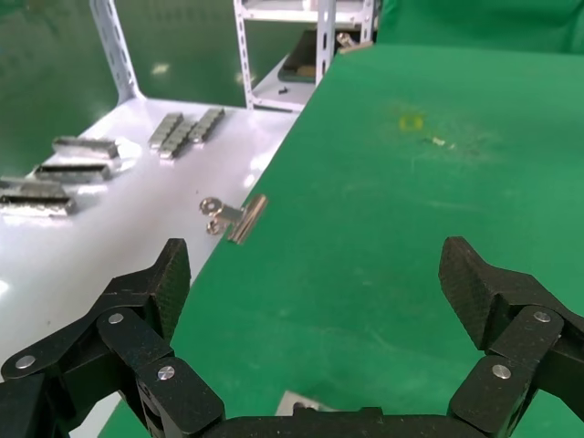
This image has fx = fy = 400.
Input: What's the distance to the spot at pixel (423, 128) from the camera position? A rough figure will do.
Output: 0.53 m
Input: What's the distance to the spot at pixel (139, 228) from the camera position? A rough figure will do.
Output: 0.56 m
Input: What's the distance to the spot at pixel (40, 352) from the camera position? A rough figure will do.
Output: 0.09 m
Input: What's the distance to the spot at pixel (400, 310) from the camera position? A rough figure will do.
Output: 0.33 m
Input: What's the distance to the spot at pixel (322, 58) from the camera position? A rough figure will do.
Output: 0.71 m
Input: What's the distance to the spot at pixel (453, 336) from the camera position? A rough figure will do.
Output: 0.32 m
